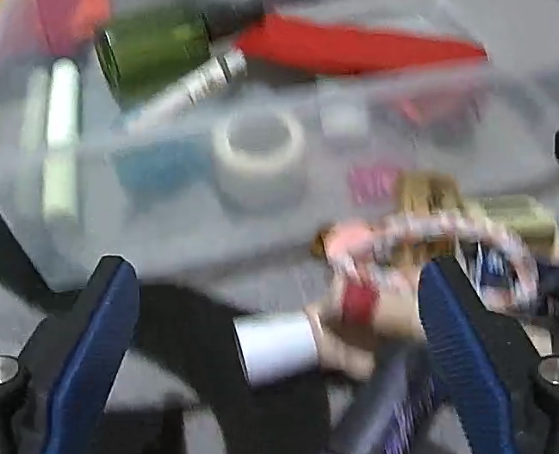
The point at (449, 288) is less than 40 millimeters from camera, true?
no

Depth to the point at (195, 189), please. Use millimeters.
approx. 173 millimeters

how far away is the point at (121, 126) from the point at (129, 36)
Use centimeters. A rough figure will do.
approx. 5 centimeters

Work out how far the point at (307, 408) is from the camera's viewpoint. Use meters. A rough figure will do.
approx. 0.17 meters

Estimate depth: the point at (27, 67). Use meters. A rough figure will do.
approx. 0.22 meters

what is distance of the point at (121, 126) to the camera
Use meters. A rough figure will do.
approx. 0.26 meters

